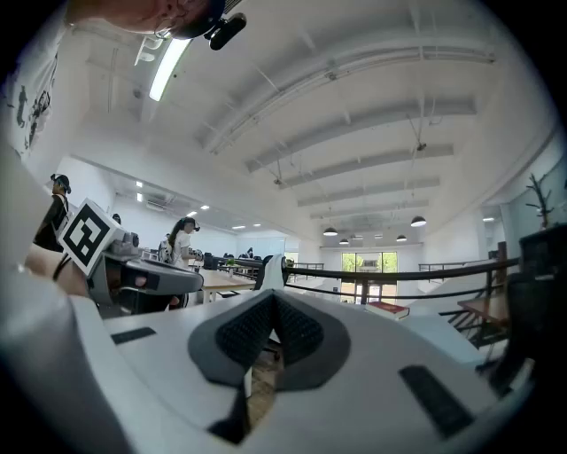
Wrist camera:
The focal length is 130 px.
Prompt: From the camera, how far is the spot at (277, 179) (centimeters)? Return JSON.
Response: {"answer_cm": 318.9}

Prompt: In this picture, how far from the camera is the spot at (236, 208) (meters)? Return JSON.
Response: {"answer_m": 3.620}

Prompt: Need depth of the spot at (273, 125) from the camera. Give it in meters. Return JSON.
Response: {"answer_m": 2.535}

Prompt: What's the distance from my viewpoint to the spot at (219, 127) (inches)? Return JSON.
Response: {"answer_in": 89.4}

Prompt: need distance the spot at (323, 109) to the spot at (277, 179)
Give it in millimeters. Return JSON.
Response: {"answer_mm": 1837}

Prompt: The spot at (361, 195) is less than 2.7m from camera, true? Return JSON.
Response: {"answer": false}

